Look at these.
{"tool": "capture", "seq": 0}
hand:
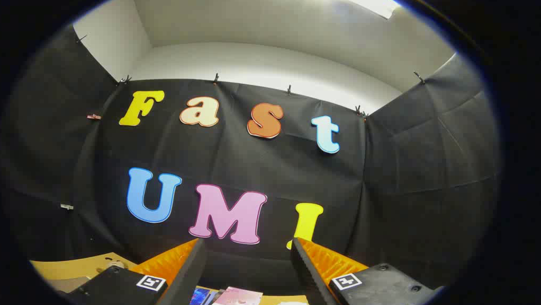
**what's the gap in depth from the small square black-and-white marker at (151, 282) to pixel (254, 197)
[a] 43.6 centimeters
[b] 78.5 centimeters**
b

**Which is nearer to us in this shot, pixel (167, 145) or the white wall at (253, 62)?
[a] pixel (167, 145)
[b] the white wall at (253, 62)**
a

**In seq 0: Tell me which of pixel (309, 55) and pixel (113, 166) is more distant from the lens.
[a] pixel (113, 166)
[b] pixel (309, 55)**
b

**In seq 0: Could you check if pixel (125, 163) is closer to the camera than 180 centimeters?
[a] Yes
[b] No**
a

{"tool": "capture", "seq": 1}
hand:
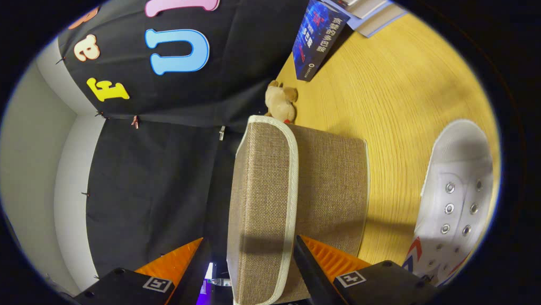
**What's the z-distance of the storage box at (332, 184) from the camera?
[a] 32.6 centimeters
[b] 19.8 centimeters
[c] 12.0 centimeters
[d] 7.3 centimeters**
b

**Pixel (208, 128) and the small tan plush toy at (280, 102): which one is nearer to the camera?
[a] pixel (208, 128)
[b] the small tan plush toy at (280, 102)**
b

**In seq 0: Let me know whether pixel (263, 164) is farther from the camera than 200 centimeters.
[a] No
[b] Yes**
a

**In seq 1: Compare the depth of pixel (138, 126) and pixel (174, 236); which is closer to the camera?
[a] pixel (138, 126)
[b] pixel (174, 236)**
b

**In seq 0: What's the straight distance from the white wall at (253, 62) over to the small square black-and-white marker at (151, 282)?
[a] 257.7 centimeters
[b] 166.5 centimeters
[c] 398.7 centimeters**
b

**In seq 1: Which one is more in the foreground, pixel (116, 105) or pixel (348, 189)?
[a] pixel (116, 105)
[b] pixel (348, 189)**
b

